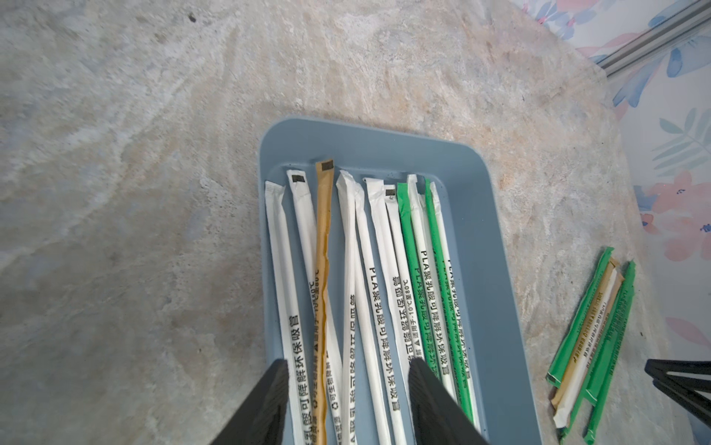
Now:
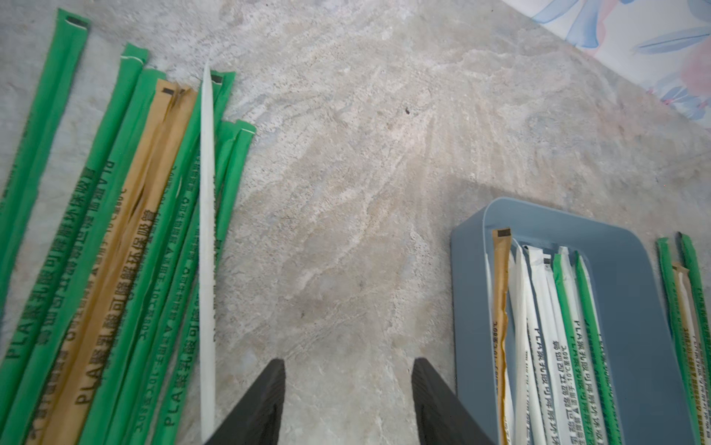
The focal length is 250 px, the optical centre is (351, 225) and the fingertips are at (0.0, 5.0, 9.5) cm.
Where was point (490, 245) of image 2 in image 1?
[314, 181]
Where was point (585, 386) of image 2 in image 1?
[430, 316]
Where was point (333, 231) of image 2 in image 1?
[56, 191]
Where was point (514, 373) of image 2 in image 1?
[341, 321]
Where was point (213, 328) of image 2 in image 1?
out of view
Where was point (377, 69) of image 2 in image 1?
out of view
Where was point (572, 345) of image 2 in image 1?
[416, 277]
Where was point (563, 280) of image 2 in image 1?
[410, 211]
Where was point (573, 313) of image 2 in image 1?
[420, 243]
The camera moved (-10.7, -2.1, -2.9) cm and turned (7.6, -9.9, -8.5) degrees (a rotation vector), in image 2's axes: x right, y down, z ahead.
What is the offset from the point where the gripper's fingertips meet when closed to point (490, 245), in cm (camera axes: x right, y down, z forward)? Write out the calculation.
In image 1: (314, 181)
Lens distortion: small
Corrected for the turn = (314, 181) rotated by (-7.6, 9.9, 8.5) degrees = (362, 213)
Shift in x = 362 - 490 = -128 px
Pixels from centre = 362 - 351 = 11 px
Depth = (focal length × move right - pixels from centre × move ahead) / shift = (250 × (-10.7) - 11 × (-2.9)) / (-128) = (-2675 - (-31.9)) / (-128) = -2643.1 / (-128) = 20.6 cm
Right of the camera ≈ 11.5 cm
Down from the camera ≈ 1.5 cm
From the fingertips = (right, down, depth) - fingertips = (11.5, 1.5, 20.6) - (0.0, 5.0, 9.5) = (11.5, -3.5, 11.1) cm
Would closing now pinch that exact spot? no
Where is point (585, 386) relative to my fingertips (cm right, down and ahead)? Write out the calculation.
In image 1: (430, 316)
Lens distortion: small
Corrected for the turn = (430, 316) rotated by (-7.6, 9.9, 8.5) degrees = (468, 380)
Shift in x = 468 - 585 = -117 px
Pixels from centre = 468 - 351 = 117 px
Depth = (focal length × move right - pixels from centre × move ahead) / shift = (250 × (-10.7) - 117 × (-2.9)) / (-117) = (-2675 - (-339.3)) / (-117) = -2335.7 / (-117) = 20.0 cm
Right of the camera ≈ 18.9 cm
Down from the camera ≈ 12.1 cm
From the fingertips = (right, down, depth) - fingertips = (18.9, 12.1, 20.0) - (0.0, 5.0, 9.5) = (18.9, 7.1, 10.5) cm
Would closing now pinch that exact spot? no
